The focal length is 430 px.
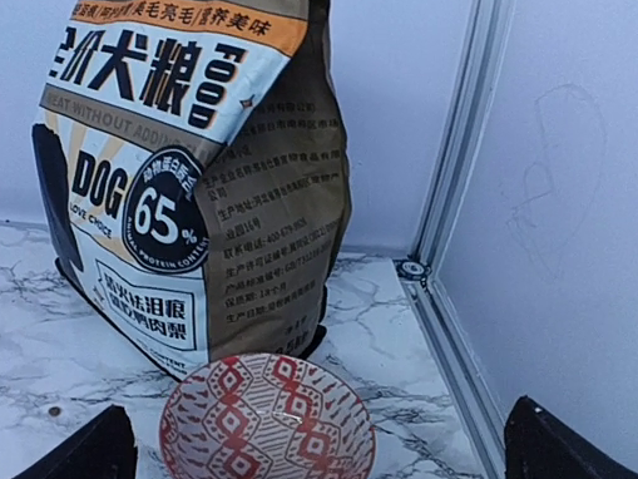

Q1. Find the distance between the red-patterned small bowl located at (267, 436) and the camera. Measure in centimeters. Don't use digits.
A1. twenty-six centimetres

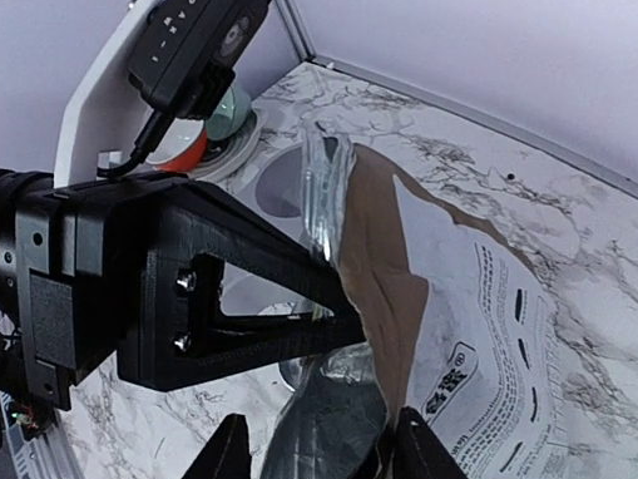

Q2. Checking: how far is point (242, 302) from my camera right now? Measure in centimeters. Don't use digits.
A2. forty-eight centimetres

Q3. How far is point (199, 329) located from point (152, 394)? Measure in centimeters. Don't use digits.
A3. forty-two centimetres

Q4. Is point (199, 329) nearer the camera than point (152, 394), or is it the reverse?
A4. point (199, 329)

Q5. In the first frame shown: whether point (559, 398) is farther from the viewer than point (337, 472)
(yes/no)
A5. yes

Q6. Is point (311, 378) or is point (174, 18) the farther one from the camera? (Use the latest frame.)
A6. point (311, 378)

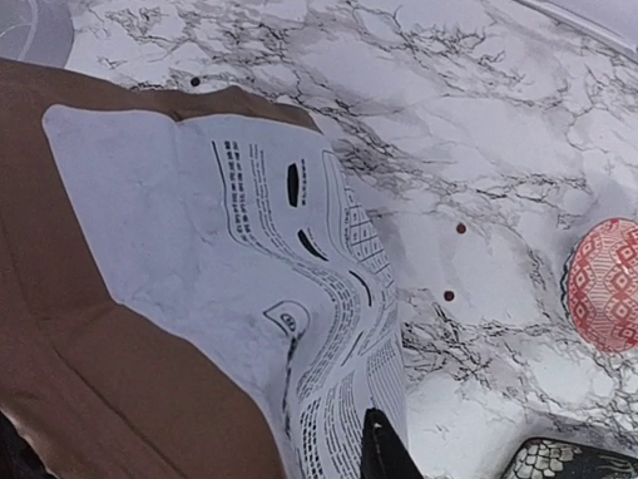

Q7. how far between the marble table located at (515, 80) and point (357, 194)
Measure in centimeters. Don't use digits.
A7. twenty centimetres

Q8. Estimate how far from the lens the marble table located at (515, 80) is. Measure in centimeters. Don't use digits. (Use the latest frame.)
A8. thirty-eight centimetres

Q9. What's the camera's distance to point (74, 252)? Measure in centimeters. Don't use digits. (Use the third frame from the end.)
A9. twenty-seven centimetres

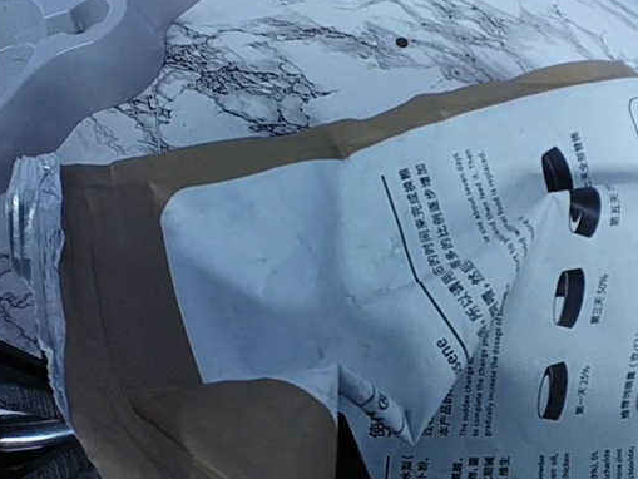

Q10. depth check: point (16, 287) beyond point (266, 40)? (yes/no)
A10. no

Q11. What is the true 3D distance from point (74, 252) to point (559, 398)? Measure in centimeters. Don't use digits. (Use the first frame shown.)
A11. thirty-eight centimetres

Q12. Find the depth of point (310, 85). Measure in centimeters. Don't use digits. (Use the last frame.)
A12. twenty-seven centimetres

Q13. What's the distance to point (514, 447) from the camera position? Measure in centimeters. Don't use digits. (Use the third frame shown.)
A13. thirty-five centimetres

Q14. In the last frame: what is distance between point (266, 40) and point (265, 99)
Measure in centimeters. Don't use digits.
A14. five centimetres

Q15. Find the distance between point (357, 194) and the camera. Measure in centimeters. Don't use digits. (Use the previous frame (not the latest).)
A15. thirty-seven centimetres

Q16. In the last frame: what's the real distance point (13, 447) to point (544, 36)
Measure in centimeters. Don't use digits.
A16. forty-two centimetres

